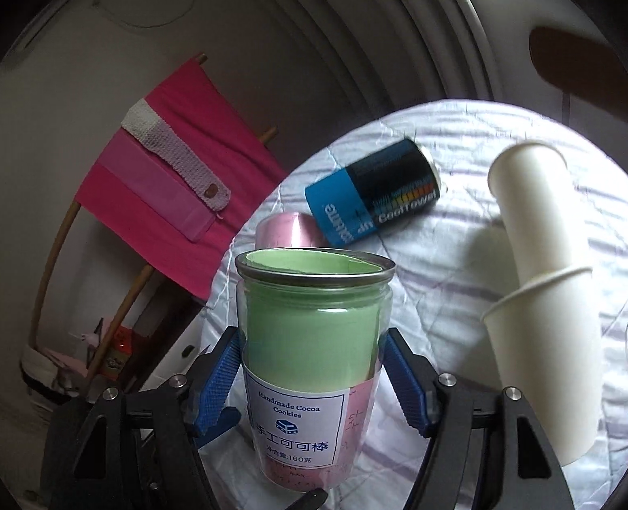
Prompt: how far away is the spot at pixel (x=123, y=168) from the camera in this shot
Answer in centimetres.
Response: 67.9 centimetres

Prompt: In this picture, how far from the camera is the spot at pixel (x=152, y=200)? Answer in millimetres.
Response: 778 millimetres

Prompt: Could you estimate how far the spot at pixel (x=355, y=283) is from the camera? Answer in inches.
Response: 3.1 inches

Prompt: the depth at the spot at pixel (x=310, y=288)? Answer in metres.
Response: 0.078 metres

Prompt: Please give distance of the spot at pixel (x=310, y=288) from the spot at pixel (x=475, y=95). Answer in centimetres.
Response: 81.4 centimetres

